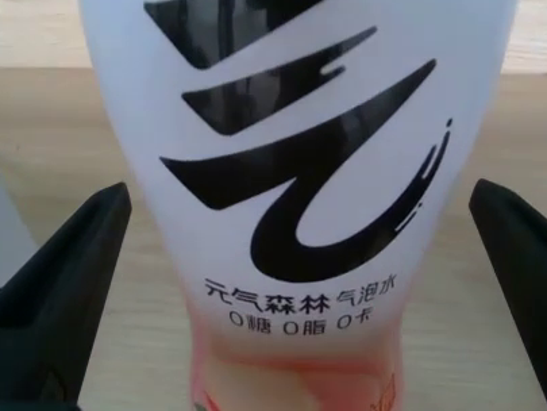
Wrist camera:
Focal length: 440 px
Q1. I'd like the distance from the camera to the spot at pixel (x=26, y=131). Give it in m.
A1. 0.346m

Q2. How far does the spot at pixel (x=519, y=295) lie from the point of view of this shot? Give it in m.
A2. 0.097m

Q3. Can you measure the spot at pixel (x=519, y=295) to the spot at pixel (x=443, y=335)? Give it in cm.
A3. 9.3cm

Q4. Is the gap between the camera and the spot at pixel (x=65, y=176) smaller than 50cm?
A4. yes

